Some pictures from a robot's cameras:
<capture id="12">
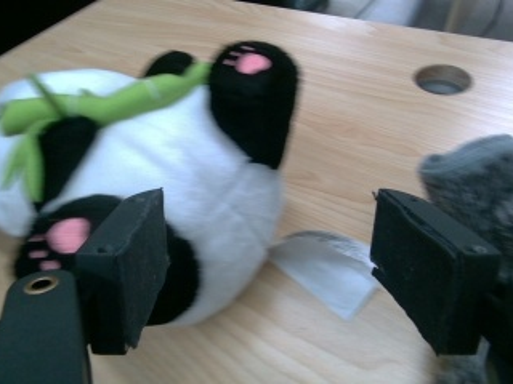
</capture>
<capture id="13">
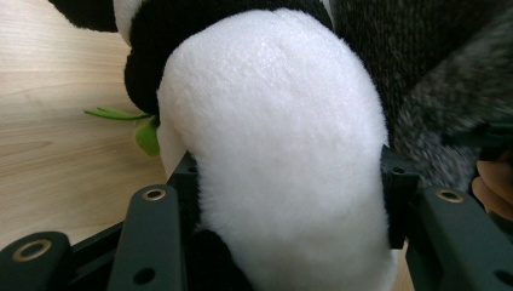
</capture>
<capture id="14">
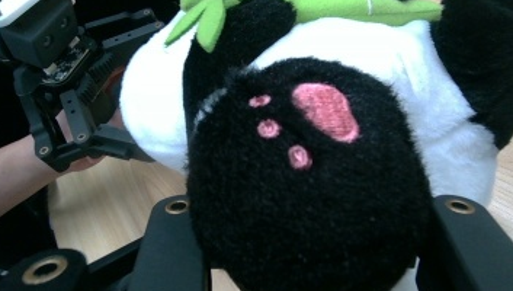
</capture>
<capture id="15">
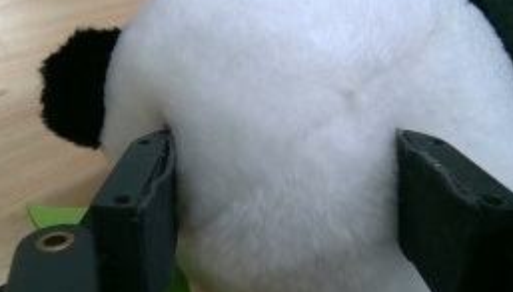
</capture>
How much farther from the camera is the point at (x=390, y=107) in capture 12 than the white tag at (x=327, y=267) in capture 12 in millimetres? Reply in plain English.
Roughly 90mm farther from the camera.
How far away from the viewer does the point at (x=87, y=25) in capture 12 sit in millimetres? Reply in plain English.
That's 525mm.
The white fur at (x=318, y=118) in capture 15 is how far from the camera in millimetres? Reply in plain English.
The camera is 97mm from the white fur at (x=318, y=118) in capture 15.
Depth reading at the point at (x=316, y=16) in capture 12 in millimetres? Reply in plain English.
Looks like 442mm.
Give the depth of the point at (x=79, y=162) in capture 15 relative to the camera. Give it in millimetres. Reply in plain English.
Roughly 170mm.
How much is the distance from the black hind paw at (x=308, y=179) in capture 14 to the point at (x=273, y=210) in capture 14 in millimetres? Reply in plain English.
I get 8mm.
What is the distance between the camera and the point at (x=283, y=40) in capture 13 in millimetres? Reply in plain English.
Looks like 81mm.
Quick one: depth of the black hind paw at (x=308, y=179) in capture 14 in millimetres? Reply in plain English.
It's 58mm away.
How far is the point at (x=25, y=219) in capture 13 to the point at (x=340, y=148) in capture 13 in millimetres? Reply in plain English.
~176mm
